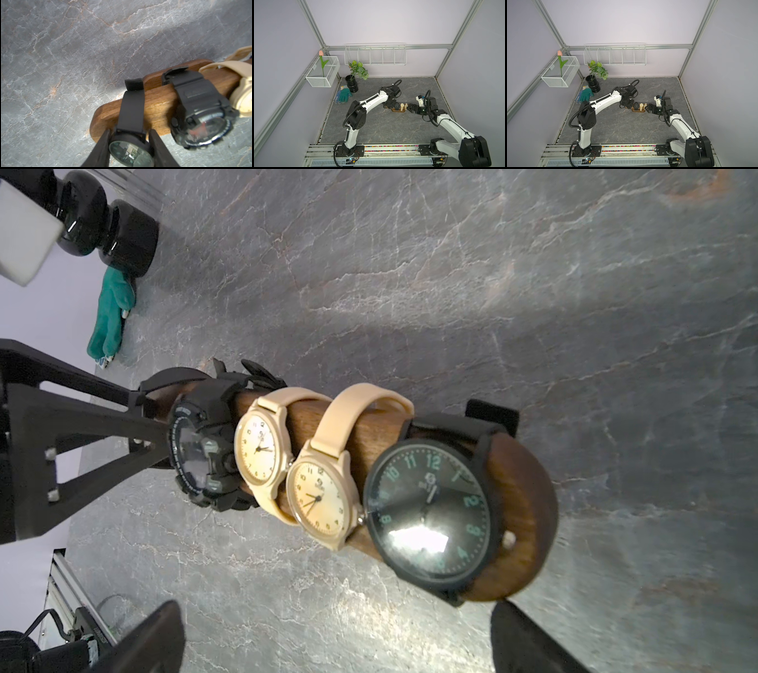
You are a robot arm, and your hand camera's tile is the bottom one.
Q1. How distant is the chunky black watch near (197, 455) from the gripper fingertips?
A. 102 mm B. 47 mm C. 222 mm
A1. A.

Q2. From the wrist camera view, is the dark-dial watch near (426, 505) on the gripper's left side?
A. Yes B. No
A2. B.

